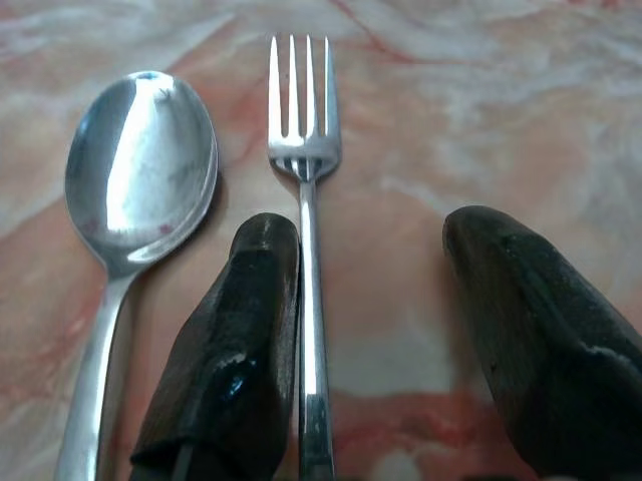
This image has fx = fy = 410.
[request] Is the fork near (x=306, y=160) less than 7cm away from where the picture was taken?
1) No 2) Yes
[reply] 1) No
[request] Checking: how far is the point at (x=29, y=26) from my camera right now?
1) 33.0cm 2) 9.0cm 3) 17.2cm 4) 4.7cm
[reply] 3) 17.2cm
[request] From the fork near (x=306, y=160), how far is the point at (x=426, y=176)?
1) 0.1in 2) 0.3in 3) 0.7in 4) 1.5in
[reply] 4) 1.5in
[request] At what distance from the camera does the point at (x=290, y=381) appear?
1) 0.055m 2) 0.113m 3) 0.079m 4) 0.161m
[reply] 3) 0.079m
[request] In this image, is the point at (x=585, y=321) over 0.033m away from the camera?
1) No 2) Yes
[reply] 2) Yes
